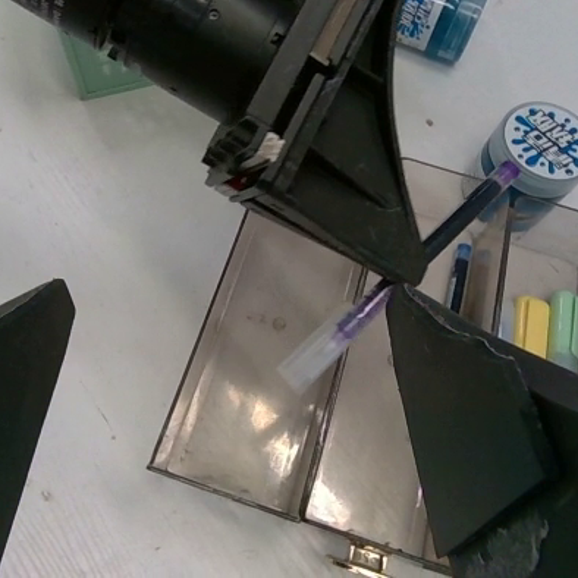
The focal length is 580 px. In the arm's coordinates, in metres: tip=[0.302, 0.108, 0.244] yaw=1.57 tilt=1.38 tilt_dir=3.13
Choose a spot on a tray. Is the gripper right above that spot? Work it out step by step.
Tray: at (239, 402)
Going straight down, the gripper lands at: (218, 436)
Error right in the image ≈ 0.012 m
Error up in the image ≈ 0.021 m
Image right, in the arm's axes = (cos(yaw), sin(yaw)) = (cos(1.57), sin(1.57)) = (0.001, 1.000)
Image up, in the arm's axes = (-sin(yaw), cos(yaw)) = (-1.000, 0.001)
Move = error right * image right + error up * image up = 0.012 * (0.001, 1.000) + 0.021 * (-1.000, 0.001) = (-0.021, 0.012) m
New position = tip + move = (0.302, 0.108) + (-0.021, 0.012) = (0.281, 0.120) m
Length of the move = sqrt((-0.021)^2 + 0.012^2) = 0.024 m
Lined up (within 0.02 m)? 0.024 >= 0.02, so no
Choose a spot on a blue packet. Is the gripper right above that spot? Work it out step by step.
Blue packet: at (439, 6)
Going straight down, the gripper lands at: (218, 436)
Error right in the image ≈ 0.156 m
Error up in the image ≈ 0.306 m
Image right, in the arm's axes = (cos(yaw), sin(yaw)) = (cos(1.57), sin(1.57)) = (0.001, 1.000)
Image up, in the arm's axes = (-sin(yaw), cos(yaw)) = (-1.000, 0.001)
Move = error right * image right + error up * image up = 0.156 * (0.001, 1.000) + 0.306 * (-1.000, 0.001) = (-0.306, 0.156) m
New position = tip + move = (0.302, 0.108) + (-0.306, 0.156) = (-0.004, 0.264) m
Length of the move = sqrt((-0.306)^2 + 0.156^2) = 0.343 m
Lined up (within 0.02 m)? 0.343 >= 0.02, so no
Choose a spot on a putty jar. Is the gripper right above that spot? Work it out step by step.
Putty jar: at (544, 145)
Going straight down, the gripper lands at: (218, 436)
Error right in the image ≈ 0.204 m
Error up in the image ≈ 0.171 m
Image right, in the arm's axes = (cos(yaw), sin(yaw)) = (cos(1.57), sin(1.57)) = (0.001, 1.000)
Image up, in the arm's axes = (-sin(yaw), cos(yaw)) = (-1.000, 0.001)
Move = error right * image right + error up * image up = 0.204 * (0.001, 1.000) + 0.171 * (-1.000, 0.001) = (-0.171, 0.204) m
New position = tip + move = (0.302, 0.108) + (-0.171, 0.204) = (0.131, 0.312) m
Length of the move = sqrt((-0.171)^2 + 0.204^2) = 0.266 m
Lined up (within 0.02 m)? 0.266 >= 0.02, so no
